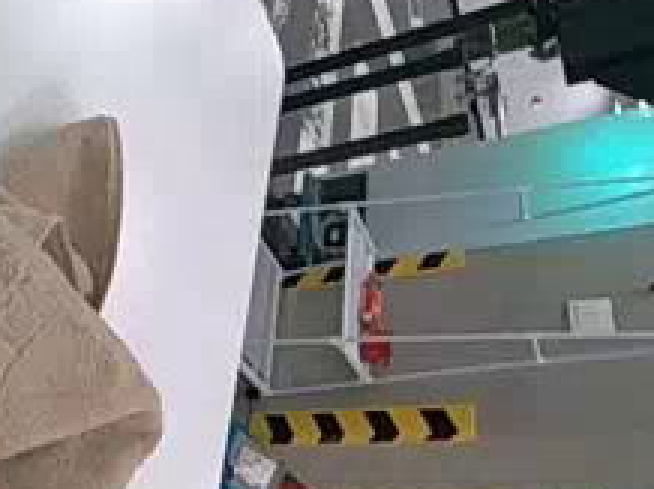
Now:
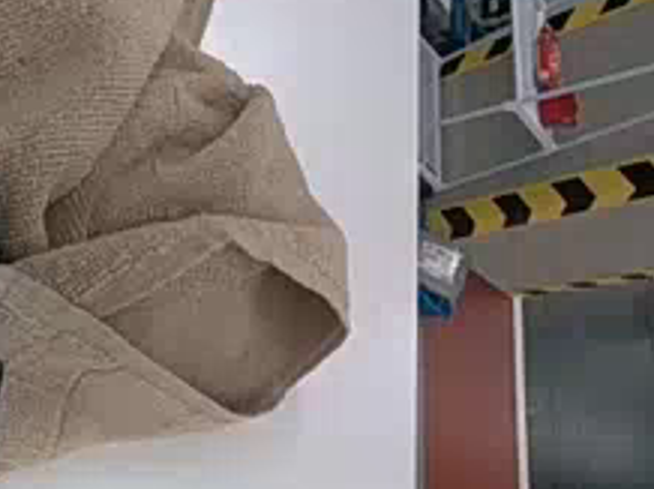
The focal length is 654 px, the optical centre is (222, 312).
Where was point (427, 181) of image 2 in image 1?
[254, 384]
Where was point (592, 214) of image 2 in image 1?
[395, 446]
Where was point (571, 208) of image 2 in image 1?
[378, 437]
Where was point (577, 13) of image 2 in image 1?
[399, 264]
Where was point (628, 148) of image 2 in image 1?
[429, 394]
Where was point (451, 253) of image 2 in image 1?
[268, 462]
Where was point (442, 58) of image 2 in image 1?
[285, 272]
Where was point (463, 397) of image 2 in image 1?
out of view
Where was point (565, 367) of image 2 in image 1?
out of view
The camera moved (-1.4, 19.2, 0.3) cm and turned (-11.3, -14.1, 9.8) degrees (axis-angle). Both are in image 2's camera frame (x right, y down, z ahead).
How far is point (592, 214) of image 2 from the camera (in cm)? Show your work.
Same point in image 1: (395, 446)
Lens distortion: small
With the camera's turn undone = (395, 446) rotated by (11.3, 14.1, -9.8) degrees = (590, 274)
Shift in y = 274 - 214 = 60 px
Pixels from centre = 274 - 312 = -38 px
Depth = (focal length × move down - pixels from centre × move ahead) / shift = (654 × 19.2 - (-38) × 0.3) / 60 = (12556.8 - (-11.4)) / 60 = 12568.2 / 60 = 209.5 cm
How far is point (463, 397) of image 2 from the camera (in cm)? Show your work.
Same point in image 1: out of view, so can't triangulate
Depth ≈ 241.2 cm
